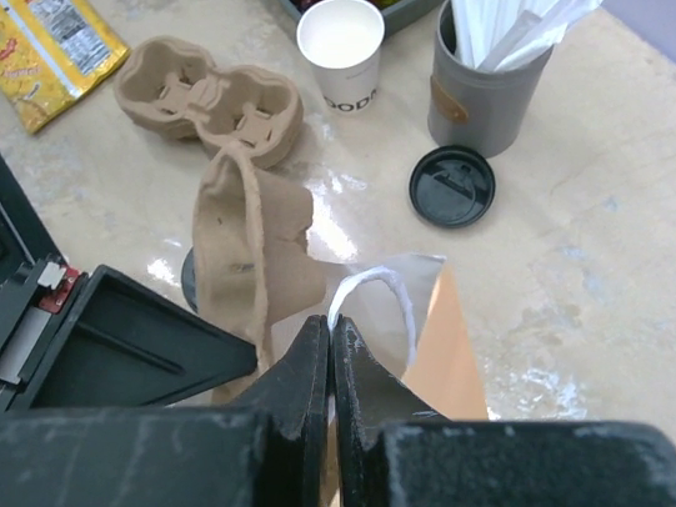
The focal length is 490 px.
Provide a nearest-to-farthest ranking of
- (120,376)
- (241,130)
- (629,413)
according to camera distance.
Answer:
(120,376) < (629,413) < (241,130)

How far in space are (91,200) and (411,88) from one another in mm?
418

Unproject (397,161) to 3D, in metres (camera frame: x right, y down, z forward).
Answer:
(0.069, -0.106, 0.574)

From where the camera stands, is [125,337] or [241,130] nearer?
[125,337]

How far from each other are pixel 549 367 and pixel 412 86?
35.7 centimetres

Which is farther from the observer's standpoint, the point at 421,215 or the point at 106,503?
the point at 421,215

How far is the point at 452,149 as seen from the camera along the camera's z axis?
54.5 cm

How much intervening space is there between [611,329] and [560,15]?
1.007 feet

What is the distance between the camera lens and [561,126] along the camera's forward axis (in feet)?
1.84

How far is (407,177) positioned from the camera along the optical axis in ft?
1.86

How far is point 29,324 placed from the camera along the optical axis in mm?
184

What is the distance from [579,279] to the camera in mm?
510

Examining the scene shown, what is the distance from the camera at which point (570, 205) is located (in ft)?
1.75

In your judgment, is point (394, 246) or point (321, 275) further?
point (394, 246)

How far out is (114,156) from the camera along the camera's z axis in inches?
24.60

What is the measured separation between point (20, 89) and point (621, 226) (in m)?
0.76

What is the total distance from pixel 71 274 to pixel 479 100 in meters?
0.38

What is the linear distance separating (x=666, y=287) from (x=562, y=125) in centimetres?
20.8

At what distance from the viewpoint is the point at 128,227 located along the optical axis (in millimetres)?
593

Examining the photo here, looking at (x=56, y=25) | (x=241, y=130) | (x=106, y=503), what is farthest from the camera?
(x=56, y=25)

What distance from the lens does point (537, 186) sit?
0.54 meters

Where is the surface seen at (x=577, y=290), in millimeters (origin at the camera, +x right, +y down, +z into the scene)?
(249, 38, 507)

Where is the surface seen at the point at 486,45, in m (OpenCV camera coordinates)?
(0.142, -0.199, 0.472)
